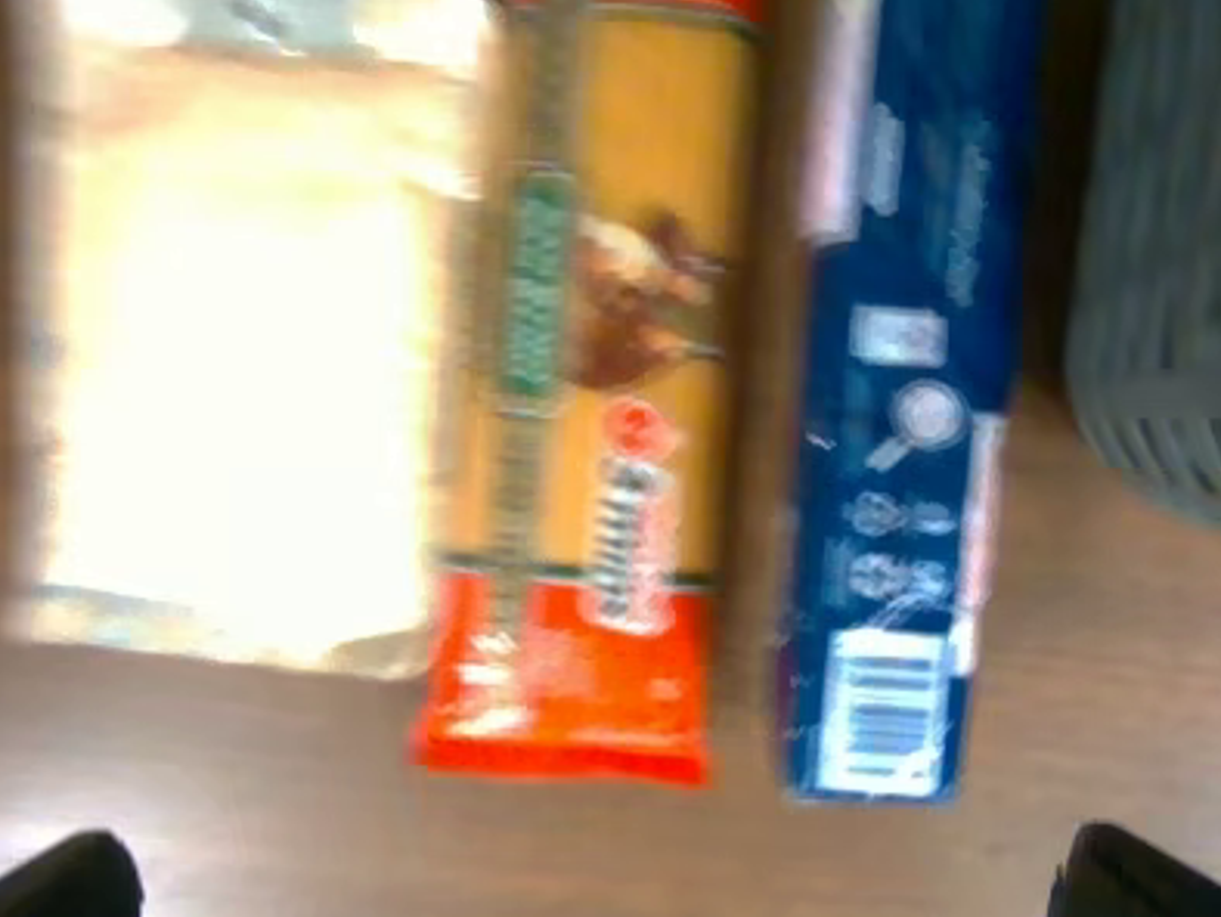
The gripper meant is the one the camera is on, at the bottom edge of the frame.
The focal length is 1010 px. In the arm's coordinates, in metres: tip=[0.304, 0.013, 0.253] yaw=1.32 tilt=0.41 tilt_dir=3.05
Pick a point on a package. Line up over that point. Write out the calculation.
Package: at (568, 698)
Where the gripper would land: (673, 595)
Error right in the picture ≈ -0.034 m
Error up in the picture ≈ -0.035 m
Picture right, in the arm's axes = (cos(yaw), sin(yaw)) = (cos(1.32), sin(1.32)) = (0.248, 0.969)
Picture up, in the arm's axes = (-sin(yaw), cos(yaw)) = (-0.969, 0.248)
Move = error right × picture right + error up × picture up = -0.034 × (0.248, 0.969) + (-0.035) × (-0.969, 0.248) = (0.025, -0.042) m
Goal = tip + move = (0.304, 0.013) + (0.025, -0.042) = (0.329, -0.029) m
Distance to move = √(0.025² + (-0.042)²) = 0.049 m
Lined up already (within 0.02 m)? 0.049 ≥ 0.02, so no
